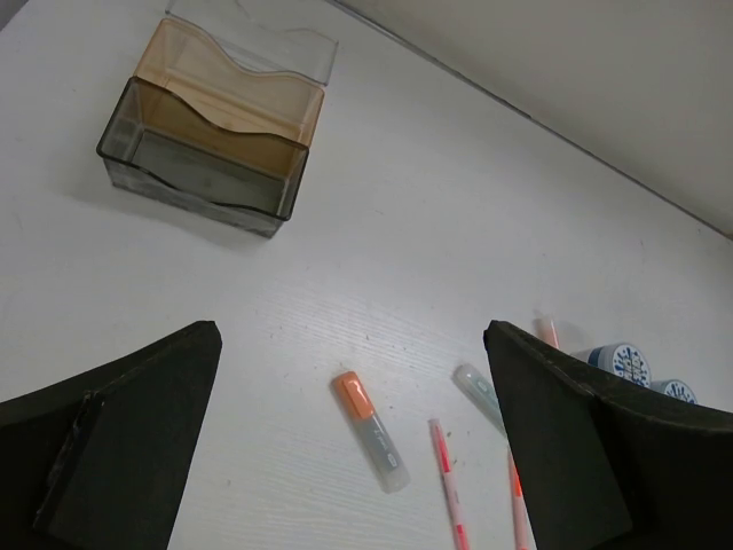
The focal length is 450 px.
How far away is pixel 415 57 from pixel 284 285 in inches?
15.41

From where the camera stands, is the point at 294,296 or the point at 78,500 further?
the point at 294,296

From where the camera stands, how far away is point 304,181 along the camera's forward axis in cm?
48.3

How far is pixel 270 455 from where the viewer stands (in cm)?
38.3

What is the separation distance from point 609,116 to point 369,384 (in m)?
0.563

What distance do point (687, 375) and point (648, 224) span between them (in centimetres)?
24.5

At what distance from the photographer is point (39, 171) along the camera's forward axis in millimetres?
378

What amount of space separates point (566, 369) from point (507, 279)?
0.478 m

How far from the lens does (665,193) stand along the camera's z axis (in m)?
0.776

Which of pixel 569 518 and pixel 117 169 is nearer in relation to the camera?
pixel 569 518

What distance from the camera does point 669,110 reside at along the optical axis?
0.644 metres

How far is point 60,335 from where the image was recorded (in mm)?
347

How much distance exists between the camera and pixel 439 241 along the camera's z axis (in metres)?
0.533

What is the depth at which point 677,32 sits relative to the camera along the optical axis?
0.549m

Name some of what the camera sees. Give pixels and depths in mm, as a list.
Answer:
- organiser tray (201, 195): 426 mm

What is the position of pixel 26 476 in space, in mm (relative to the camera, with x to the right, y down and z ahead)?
(-52, 29, 67)

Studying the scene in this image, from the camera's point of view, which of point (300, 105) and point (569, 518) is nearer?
point (569, 518)

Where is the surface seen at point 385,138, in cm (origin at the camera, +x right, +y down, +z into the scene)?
(1.9, -17.6, 54.9)
